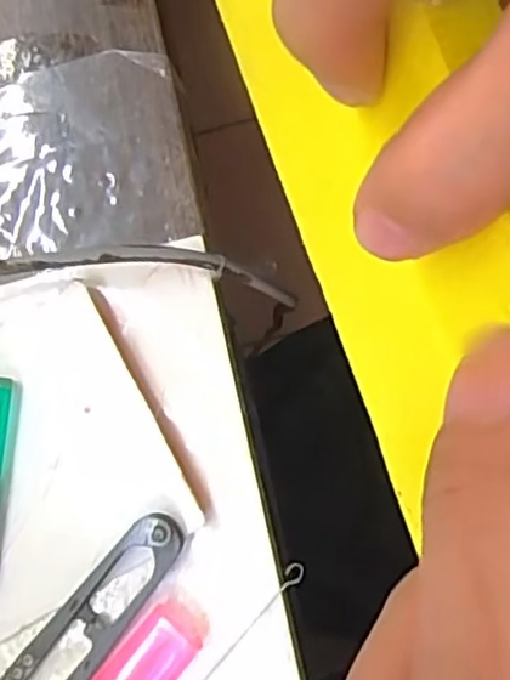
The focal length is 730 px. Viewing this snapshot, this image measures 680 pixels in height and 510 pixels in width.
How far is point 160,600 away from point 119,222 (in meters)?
0.13

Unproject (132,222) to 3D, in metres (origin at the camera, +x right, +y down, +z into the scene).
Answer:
(-0.045, -0.043, 0.268)

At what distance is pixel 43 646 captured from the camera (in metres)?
0.25

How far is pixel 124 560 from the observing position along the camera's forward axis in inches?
9.72

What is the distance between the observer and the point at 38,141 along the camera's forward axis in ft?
0.92

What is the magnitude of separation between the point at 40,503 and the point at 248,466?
7.2cm

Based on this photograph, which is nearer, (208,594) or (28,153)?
(208,594)

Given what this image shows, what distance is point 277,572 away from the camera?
242 mm

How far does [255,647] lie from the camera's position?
0.24 meters

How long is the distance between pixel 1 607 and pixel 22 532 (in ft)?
0.08

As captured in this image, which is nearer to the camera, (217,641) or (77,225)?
(217,641)

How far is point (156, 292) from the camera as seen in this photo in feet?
0.86

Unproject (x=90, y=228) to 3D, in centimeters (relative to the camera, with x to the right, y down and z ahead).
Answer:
(-6.0, -4.1, 27.1)

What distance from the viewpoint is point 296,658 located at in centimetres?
23.9

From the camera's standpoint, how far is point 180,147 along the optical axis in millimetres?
273

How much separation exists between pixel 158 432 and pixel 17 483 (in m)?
0.05

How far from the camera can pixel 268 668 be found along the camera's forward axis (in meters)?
0.24

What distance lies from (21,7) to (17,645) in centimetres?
23.7

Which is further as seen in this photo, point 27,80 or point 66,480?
point 27,80

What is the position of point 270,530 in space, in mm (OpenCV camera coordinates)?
(5, 62, 246)
